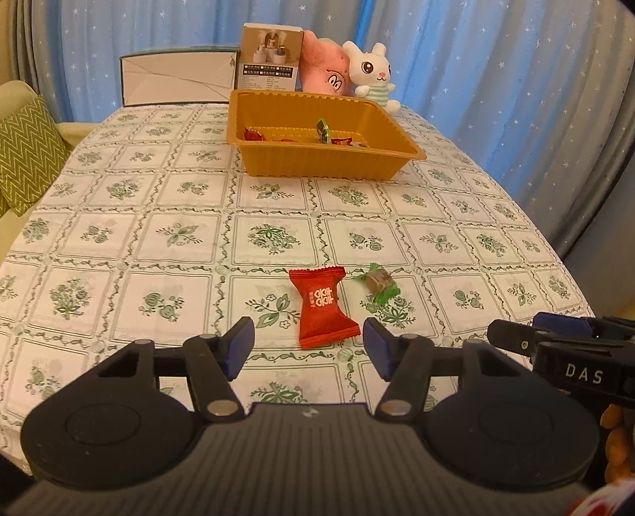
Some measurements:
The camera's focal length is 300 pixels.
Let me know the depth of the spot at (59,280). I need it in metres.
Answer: 0.21
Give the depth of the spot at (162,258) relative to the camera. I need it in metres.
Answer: 0.26
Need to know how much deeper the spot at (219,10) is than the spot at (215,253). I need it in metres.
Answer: 0.40
